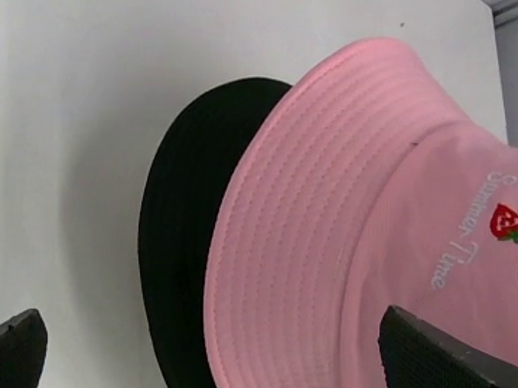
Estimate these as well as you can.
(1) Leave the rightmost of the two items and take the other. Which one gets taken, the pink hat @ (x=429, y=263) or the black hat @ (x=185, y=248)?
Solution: the black hat
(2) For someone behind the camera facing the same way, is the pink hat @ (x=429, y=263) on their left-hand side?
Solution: no
